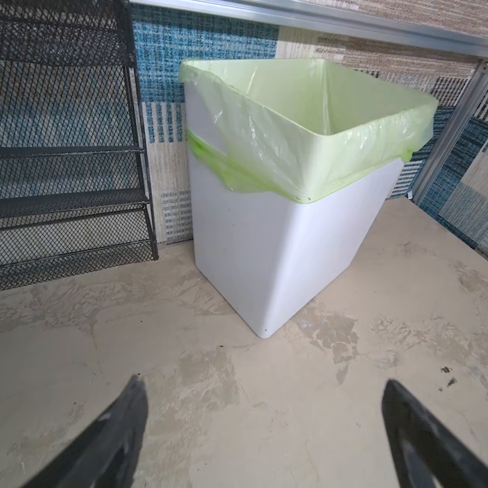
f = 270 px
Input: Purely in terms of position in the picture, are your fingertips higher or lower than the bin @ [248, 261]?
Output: lower
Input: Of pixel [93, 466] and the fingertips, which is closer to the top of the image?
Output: the fingertips
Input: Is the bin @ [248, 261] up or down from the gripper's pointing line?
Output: down
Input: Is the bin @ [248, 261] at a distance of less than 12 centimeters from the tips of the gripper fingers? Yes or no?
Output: no
